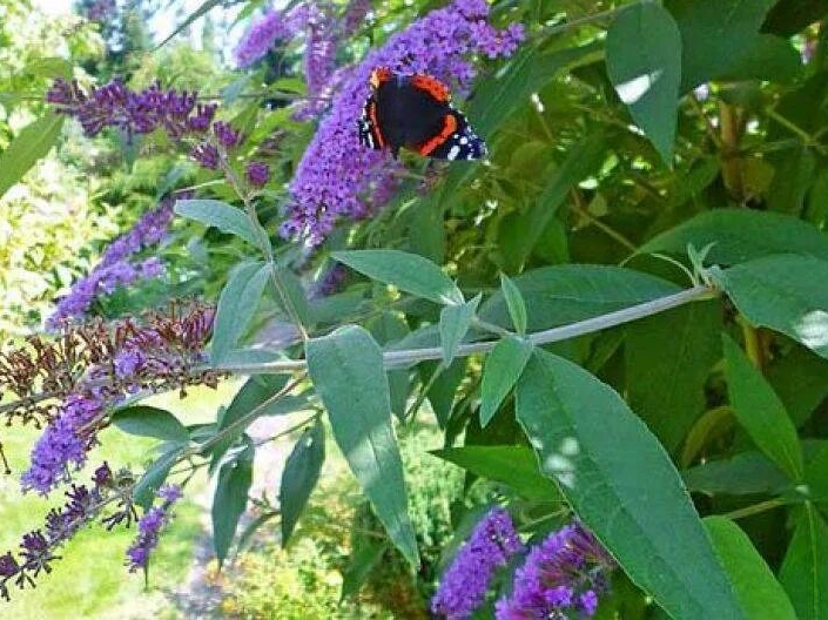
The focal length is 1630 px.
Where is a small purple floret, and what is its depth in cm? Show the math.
Pixel: (152, 528)
Edges: (129, 571), (174, 485)
Span in pixels = sqrt((174 - 129)^2 + (571 - 485)^2) = 97 px
Real span: about 4.3 cm
Distance from the camera = focal length * real span / span in pixels = 1630 * 4.3 / 97 = 72.3 cm
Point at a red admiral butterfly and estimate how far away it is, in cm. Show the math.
Pixel: (416, 119)
Edges: (368, 96), (486, 150)
Span in pixels = sqrt((486 - 368)^2 + (150 - 96)^2) = 130 px
Real span: about 5.6 cm
Distance from the camera = focal length * real span / span in pixels = 1630 * 5.6 / 130 = 70.2 cm
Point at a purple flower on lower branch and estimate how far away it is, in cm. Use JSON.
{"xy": [336, 133], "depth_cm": 73.3}
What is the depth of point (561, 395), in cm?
52.9
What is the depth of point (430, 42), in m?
0.758
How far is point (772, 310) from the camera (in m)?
0.555
